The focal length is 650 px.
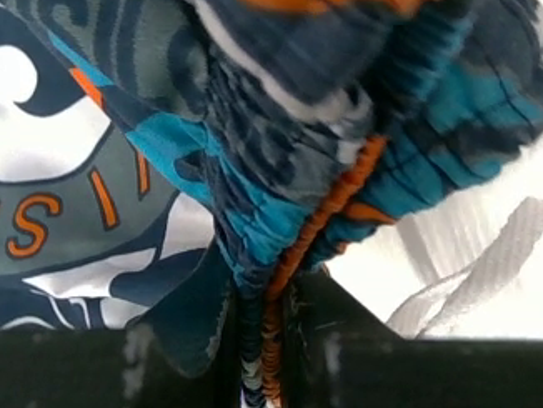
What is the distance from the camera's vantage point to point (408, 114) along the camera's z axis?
0.316ft

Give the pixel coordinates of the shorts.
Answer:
(60, 45)

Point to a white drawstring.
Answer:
(477, 270)

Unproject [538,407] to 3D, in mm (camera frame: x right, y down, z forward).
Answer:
(14, 11, 36)

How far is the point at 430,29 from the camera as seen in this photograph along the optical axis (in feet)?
0.289

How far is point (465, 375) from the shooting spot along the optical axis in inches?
1.43

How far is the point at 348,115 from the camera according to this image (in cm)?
9.2

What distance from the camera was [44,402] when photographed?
37mm

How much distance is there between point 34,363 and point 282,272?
0.071 meters

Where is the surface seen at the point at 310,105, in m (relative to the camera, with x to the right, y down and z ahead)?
(0.005, -0.014, 0.090)

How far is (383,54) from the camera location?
0.294 feet

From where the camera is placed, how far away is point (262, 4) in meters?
0.084

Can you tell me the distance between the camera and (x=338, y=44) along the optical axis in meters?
0.086
